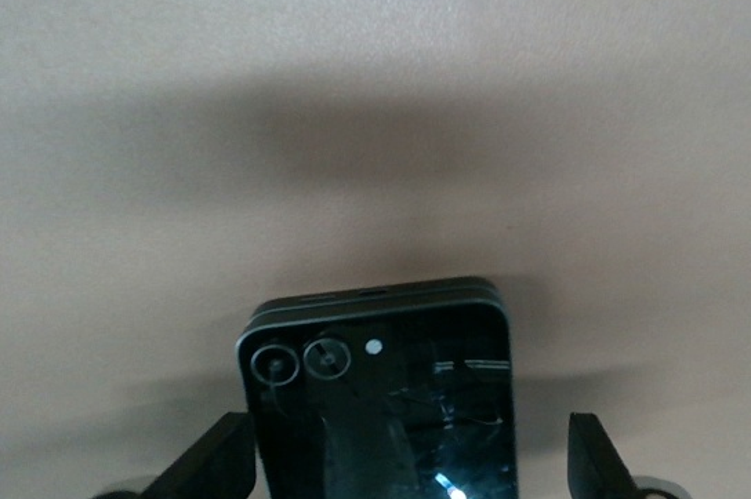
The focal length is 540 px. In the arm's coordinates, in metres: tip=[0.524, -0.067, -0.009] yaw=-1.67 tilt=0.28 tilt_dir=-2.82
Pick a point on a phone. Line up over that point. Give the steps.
Phone: pixel (387, 415)
Going straight down, the gripper lands at: (412, 424)
Gap right in the image: about -0.007 m
Gap up in the image: about 0.015 m
Image right, in the arm's axes = (cos(yaw), sin(yaw)) = (cos(-1.67), sin(-1.67)) = (-0.099, -0.995)
Image up, in the arm's axes = (-sin(yaw), cos(yaw)) = (0.995, -0.099)
Move = gap right * image right + gap up * image up = -0.007 * (-0.099, -0.995) + 0.015 * (0.995, -0.099) = (0.016, 0.005) m
Target = tip + move = (0.524, -0.067) + (0.016, 0.005) = (0.540, -0.062) m
Length of the move = sqrt(0.016^2 + 0.005^2) = 0.017 m
Lined up before moving (within 0.02 m)? 0.017 < 0.02, so yes
